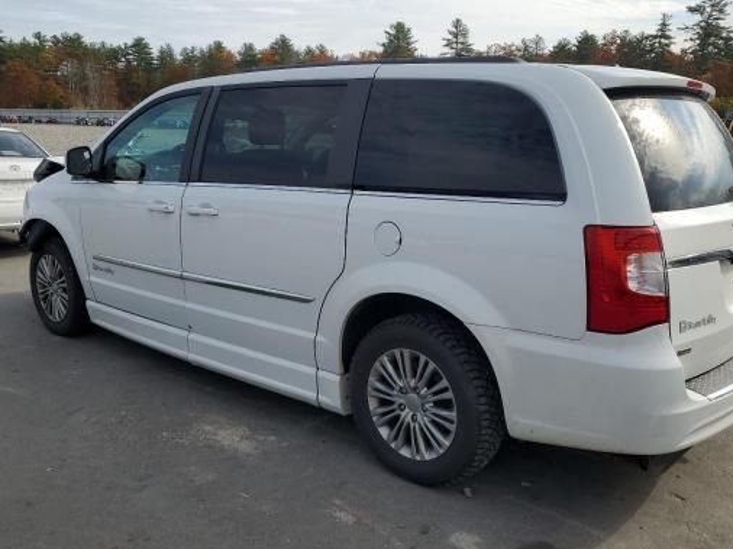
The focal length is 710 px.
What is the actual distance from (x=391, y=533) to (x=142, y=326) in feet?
7.99

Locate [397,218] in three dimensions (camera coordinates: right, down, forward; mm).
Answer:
(140, -253, 3157)

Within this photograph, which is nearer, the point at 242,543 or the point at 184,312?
the point at 242,543

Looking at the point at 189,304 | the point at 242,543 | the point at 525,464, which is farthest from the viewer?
the point at 189,304

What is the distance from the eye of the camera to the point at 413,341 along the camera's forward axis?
125 inches

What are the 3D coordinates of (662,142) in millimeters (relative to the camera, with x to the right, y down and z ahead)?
(1253, -558, 2937)

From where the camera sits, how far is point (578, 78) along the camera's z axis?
282 cm

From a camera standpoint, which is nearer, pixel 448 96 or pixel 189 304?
pixel 448 96

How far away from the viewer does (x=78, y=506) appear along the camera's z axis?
3175 millimetres

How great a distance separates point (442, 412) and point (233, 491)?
1.02 meters

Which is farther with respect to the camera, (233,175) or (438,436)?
(233,175)

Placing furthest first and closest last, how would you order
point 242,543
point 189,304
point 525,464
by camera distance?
point 189,304 → point 525,464 → point 242,543

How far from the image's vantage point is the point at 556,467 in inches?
138

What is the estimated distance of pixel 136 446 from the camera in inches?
147

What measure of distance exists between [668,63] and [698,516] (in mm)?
77668

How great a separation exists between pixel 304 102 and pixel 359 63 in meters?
0.37

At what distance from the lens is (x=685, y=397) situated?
270 centimetres

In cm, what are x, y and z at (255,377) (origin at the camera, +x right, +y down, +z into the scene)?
(-61, 56, 393)

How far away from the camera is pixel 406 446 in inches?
133

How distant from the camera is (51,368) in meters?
4.87

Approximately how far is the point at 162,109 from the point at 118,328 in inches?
59.8

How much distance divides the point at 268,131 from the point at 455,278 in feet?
5.07

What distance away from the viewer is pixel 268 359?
151 inches
